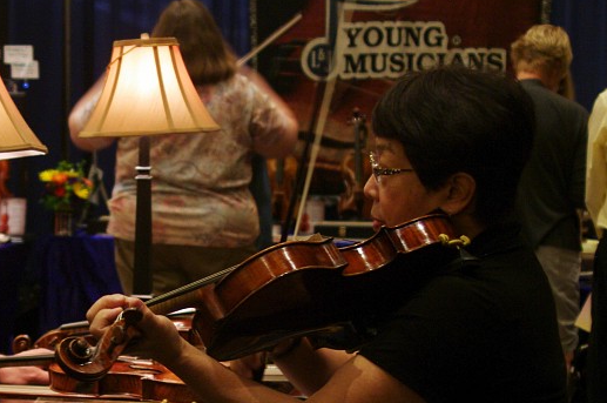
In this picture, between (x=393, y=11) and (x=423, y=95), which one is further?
(x=393, y=11)

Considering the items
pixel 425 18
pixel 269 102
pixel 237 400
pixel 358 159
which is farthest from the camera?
pixel 425 18

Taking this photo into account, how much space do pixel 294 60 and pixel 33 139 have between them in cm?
513

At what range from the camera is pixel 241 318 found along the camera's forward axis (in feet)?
5.63

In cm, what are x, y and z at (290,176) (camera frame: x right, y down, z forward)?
(-7, -13, 744)

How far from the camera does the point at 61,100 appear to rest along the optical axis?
26.6ft

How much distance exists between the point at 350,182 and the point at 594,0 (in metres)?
1.94

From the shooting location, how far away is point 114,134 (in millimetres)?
3152

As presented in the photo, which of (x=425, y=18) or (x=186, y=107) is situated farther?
(x=425, y=18)

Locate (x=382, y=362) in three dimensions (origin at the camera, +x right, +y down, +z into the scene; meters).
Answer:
(0.09, 0.19, 1.66)

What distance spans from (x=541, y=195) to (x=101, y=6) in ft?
13.5

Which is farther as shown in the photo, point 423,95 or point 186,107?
point 186,107

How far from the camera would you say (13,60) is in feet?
25.6

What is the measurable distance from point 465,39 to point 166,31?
147 inches

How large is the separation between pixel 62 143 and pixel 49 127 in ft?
0.44

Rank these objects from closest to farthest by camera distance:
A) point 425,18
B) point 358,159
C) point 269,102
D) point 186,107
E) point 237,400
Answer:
point 237,400 → point 186,107 → point 269,102 → point 358,159 → point 425,18

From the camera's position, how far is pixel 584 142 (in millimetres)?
4841

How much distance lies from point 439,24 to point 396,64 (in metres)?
0.30

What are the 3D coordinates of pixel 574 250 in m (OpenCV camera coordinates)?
(0.90, 0.17, 4.79)

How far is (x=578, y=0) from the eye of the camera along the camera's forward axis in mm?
7813

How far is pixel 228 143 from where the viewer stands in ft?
13.5

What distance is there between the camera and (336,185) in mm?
7452

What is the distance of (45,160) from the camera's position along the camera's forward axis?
27.3 feet
